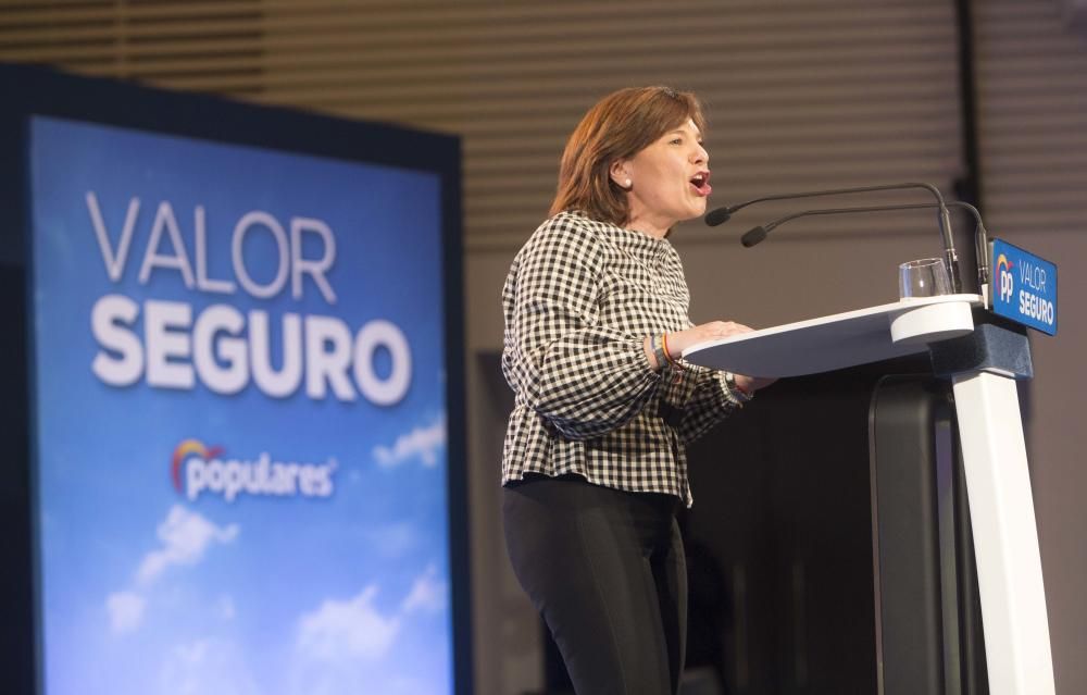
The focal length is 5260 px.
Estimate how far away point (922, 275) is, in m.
7.766
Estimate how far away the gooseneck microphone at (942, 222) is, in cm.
773.8
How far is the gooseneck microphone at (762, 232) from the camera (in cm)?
780.1
